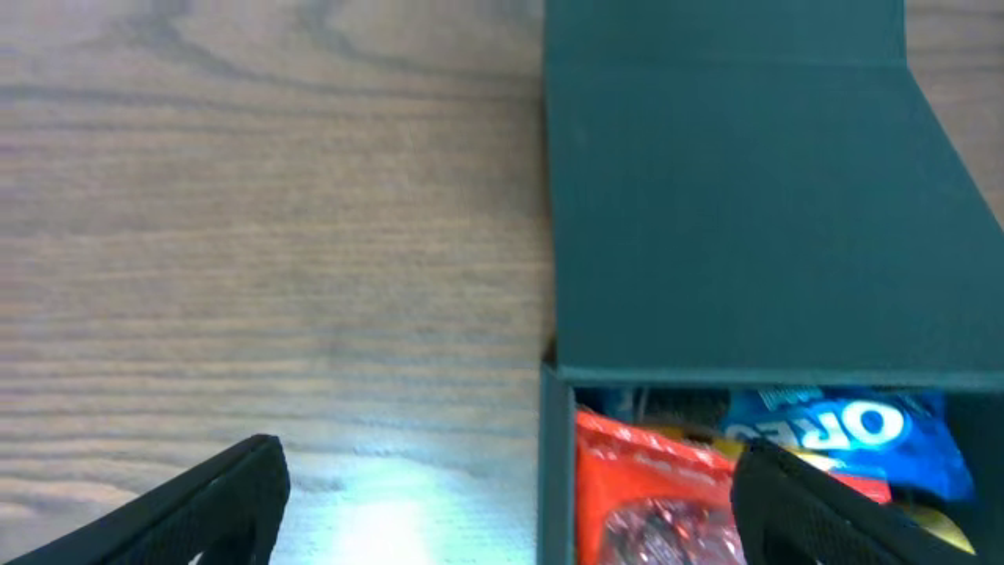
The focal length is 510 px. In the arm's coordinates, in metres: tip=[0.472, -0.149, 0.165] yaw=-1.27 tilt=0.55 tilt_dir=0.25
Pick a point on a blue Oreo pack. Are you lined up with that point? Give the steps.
Blue Oreo pack: at (880, 430)
Going straight down, the gripper lands at: (492, 379)
Gap right in the image ≈ 0.175 m
Gap up in the image ≈ -0.018 m
Image right, in the arm's axes = (cos(yaw), sin(yaw)) = (cos(-1.27), sin(-1.27)) = (0.296, -0.955)
Image up, in the arm's axes = (-sin(yaw), cos(yaw)) = (0.955, 0.296)
Move = gap right × image right + gap up × image up = 0.175 × (0.296, -0.955) + (-0.018) × (0.955, 0.296) = (0.035, -0.172) m
Target = tip + move = (0.472, -0.149) + (0.035, -0.172) = (0.507, -0.321) m
Length of the move = √(0.035² + (-0.172)²) = 0.176 m
Lined up (within 0.02 m)? 0.176 ≥ 0.02, so no
